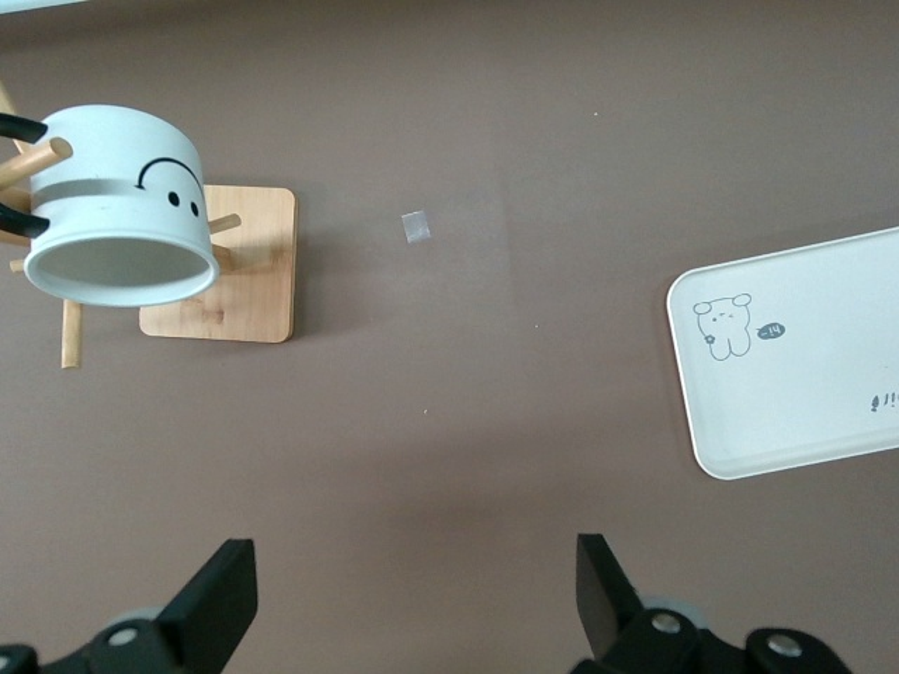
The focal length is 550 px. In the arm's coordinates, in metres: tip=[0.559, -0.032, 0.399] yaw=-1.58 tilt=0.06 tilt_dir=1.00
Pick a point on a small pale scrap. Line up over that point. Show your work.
Small pale scrap: pixel (413, 221)
Where the gripper would land: (463, 380)
Error right in the image: about -0.049 m
Error up in the image: about 0.166 m
Image right, in the arm's axes = (cos(yaw), sin(yaw)) = (cos(-1.58), sin(-1.58)) = (-0.009, -1.000)
Image up, in the arm's axes = (-sin(yaw), cos(yaw)) = (1.000, -0.009)
Move = error right * image right + error up * image up = -0.049 * (-0.009, -1.000) + 0.166 * (1.000, -0.009) = (0.166, 0.048) m
Target = tip + move = (0.559, -0.032) + (0.166, 0.048) = (0.725, 0.016) m
Length of the move = sqrt(0.166^2 + 0.048^2) = 0.173 m
Lined up already (within 0.02 m)? 0.173 >= 0.02, so no
